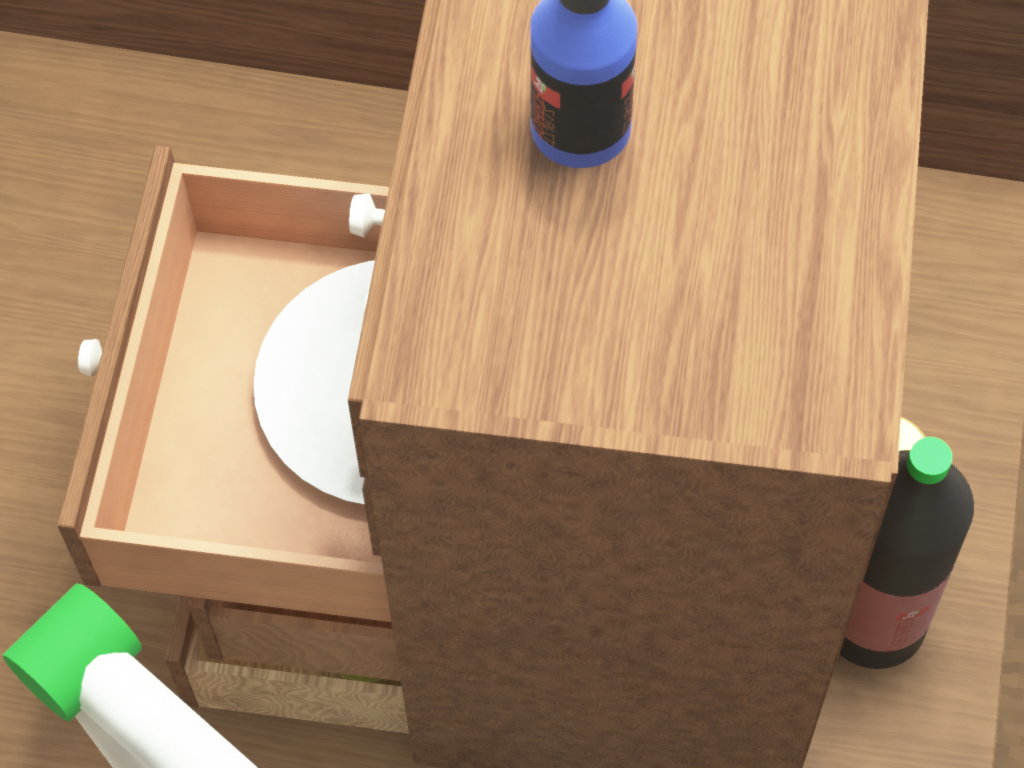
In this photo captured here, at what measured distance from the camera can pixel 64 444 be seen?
77.35 inches

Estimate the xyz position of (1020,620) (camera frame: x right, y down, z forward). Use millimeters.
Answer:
(576, 268, 2539)

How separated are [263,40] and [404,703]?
2.347 feet

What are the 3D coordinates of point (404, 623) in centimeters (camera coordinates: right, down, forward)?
(-7.4, 16.6, 155.2)

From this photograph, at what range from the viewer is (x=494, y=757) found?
1.781 m

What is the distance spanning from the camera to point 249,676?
1756mm

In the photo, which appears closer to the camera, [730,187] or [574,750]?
[730,187]

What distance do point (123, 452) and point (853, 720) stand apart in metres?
0.644

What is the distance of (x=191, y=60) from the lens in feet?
7.078

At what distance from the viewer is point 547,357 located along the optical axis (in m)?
1.298

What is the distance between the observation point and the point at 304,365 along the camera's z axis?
1697 mm

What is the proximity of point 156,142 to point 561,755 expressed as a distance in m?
0.733

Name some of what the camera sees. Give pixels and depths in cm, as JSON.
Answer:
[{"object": "bottle", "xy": [910, 557], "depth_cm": 165.6}]

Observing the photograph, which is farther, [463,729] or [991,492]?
[991,492]

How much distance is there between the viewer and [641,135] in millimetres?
1370

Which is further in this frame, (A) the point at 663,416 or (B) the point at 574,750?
(B) the point at 574,750

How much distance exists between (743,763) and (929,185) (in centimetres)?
63.7

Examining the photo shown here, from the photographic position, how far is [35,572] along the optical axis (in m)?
1.908
